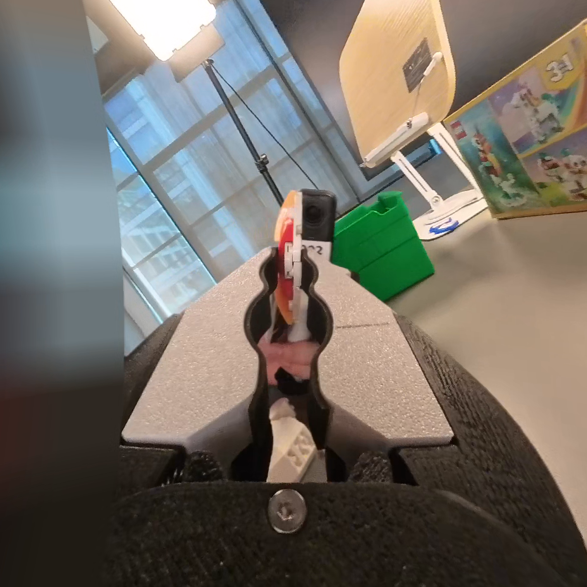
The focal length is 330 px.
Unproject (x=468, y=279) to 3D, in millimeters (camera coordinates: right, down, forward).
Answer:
(170, -15, 326)

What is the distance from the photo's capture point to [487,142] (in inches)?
14.02

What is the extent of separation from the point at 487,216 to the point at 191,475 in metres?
0.52

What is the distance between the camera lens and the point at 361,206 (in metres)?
0.56

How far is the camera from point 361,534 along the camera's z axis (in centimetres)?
4.9

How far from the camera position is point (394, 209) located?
366 mm

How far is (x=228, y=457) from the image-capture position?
0.07 meters

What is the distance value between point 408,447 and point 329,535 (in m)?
0.02

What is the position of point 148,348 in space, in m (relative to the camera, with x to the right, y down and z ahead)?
(-0.037, 0.014, 0.085)

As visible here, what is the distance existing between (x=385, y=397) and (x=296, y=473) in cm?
16.1

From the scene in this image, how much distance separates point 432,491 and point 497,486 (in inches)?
0.44

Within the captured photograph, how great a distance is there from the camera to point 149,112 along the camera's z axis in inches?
114.12

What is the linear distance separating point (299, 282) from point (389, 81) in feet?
1.76

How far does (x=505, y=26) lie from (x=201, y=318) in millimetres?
1773

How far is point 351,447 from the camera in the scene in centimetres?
7.1

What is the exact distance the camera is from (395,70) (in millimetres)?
506

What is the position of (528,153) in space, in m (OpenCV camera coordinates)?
(0.226, -0.135, 0.318)

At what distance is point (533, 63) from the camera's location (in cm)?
26.2
